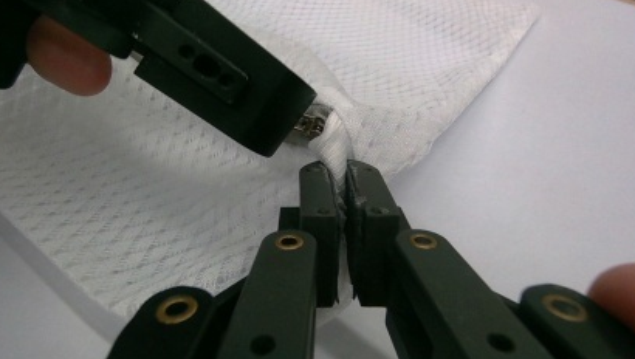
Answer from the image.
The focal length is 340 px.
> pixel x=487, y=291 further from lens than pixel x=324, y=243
no
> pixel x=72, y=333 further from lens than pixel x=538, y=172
no
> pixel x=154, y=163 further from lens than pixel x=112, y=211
yes
